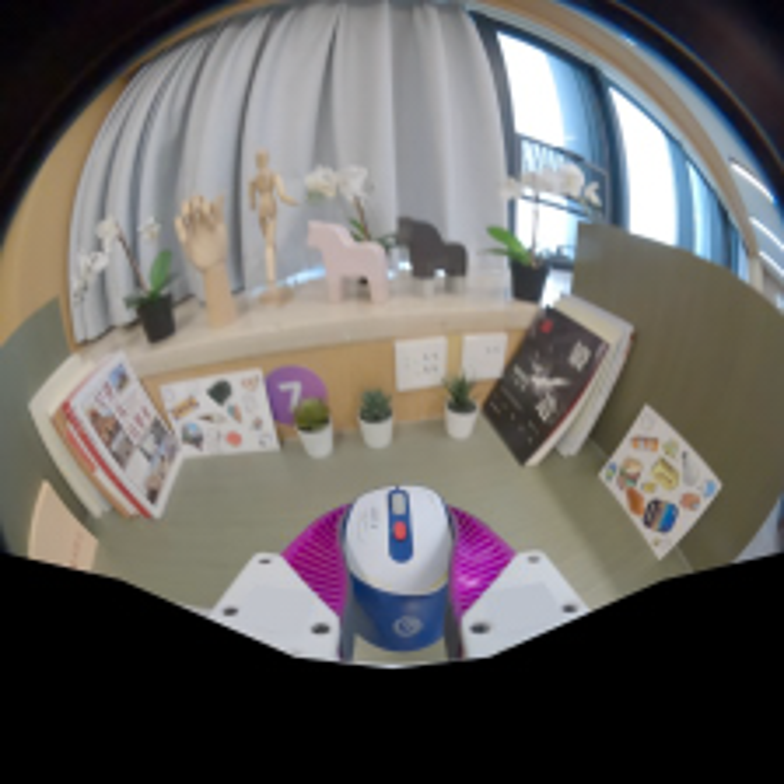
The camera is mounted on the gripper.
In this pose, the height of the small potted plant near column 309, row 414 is 3.6 inches.
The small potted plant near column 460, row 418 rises 4.1 inches from the table.
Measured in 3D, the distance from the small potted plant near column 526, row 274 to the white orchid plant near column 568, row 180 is 8.3 inches.
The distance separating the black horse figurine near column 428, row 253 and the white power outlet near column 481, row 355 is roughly 8.1 inches.
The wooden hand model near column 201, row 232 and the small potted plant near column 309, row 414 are 14.3 inches apart.
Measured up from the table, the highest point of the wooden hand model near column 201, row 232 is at 17.0 inches.
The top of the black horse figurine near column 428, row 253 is 13.5 inches above the table.
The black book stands 8.1 inches high.
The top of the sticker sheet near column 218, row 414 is 5.4 inches above the table.
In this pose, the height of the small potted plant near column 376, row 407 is 3.7 inches.
